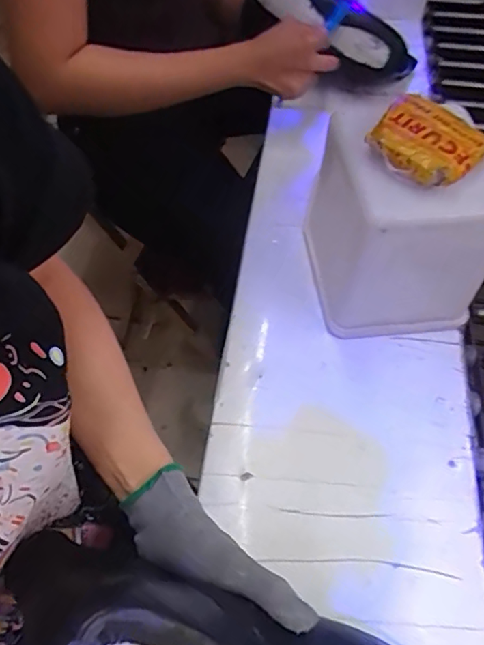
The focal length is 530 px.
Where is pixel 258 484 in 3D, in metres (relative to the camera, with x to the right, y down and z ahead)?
(0.014, 0.135, 0.443)

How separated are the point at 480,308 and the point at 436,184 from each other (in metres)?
0.234

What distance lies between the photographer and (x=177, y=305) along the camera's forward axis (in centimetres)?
120.2

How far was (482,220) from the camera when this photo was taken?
40.4 centimetres

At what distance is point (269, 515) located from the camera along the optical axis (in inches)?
17.03

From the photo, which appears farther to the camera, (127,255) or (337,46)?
(127,255)

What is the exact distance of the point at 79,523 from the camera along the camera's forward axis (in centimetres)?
40.5

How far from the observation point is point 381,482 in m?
0.444

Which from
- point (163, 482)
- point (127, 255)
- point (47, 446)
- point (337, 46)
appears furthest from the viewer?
point (127, 255)

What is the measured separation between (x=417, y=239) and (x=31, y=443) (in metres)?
0.326

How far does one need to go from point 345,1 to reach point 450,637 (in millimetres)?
727

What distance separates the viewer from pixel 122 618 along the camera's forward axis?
0.246 m

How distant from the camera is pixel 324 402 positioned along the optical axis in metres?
0.486

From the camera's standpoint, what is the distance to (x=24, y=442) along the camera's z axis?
0.238 metres

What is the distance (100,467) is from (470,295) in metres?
0.350

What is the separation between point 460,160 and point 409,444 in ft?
0.789

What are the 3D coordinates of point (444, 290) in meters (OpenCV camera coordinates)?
(0.182, -0.029, 0.474)

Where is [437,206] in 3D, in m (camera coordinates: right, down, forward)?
(0.150, -0.089, 0.402)

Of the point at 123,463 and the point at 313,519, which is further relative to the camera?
the point at 313,519

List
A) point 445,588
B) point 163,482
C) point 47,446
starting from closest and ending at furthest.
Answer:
point 47,446 → point 163,482 → point 445,588

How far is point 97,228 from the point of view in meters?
1.008

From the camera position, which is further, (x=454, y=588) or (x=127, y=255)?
(x=127, y=255)
